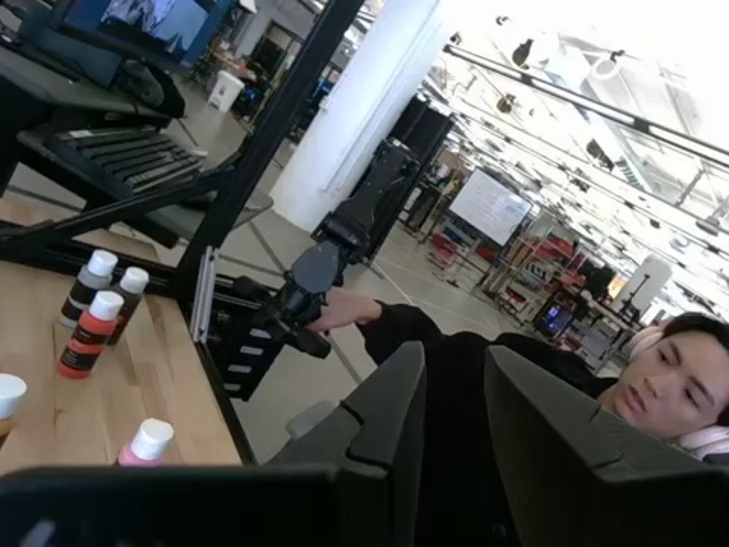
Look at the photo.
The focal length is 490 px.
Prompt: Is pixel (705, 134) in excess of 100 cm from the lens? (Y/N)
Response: Y

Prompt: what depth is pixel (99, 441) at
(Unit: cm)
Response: 43.2 cm

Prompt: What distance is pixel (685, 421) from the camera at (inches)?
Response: 20.5 in

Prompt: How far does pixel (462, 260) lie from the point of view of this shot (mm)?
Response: 4078 mm

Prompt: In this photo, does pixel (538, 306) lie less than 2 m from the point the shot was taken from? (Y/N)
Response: N

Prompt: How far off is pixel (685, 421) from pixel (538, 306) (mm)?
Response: 3588 mm

